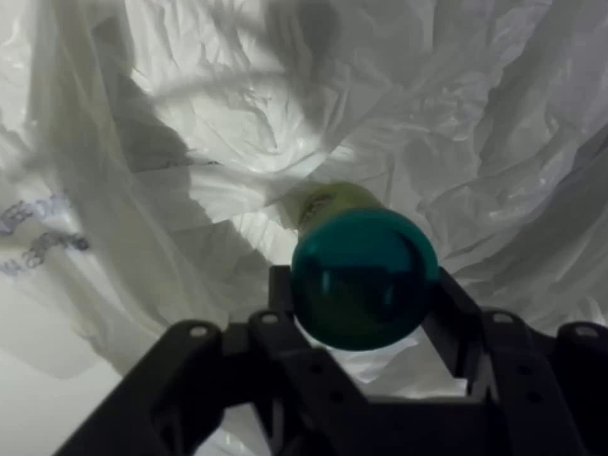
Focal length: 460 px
- closer: pixel (163, 389) or pixel (328, 320): pixel (163, 389)
- closer: pixel (581, 55) or pixel (512, 402): pixel (512, 402)
- closer: pixel (470, 412) or pixel (39, 319): pixel (470, 412)
- distance from camera to pixel (512, 337) (inches): 4.7
- distance from pixel (328, 320) to pixel (39, 319) (inches): 7.9
